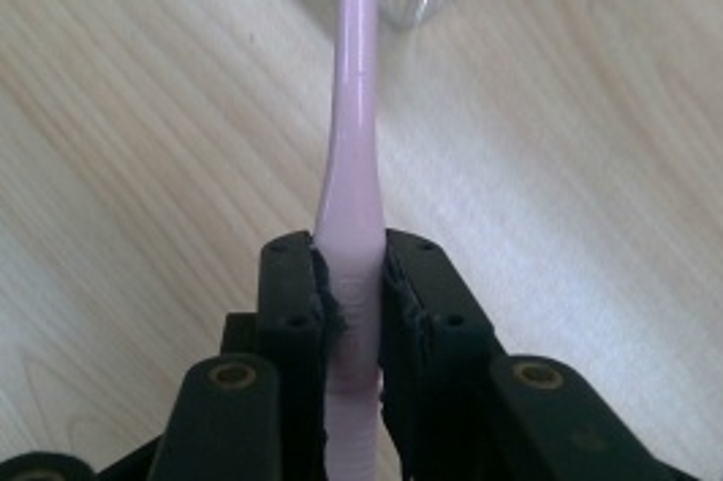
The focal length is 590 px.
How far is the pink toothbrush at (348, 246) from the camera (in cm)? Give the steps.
Actual size ≈ 1.0 cm
Edges: (316, 246), (384, 247)
Size in the image = √((384 - 316)² + (247 - 246)²) = 68 px
Depth = focal length · actual size / size in the image = 590 · 1.0 / 68 = 8.7 cm
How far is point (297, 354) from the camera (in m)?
0.075
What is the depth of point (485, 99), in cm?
20.5
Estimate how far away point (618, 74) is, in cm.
20.2
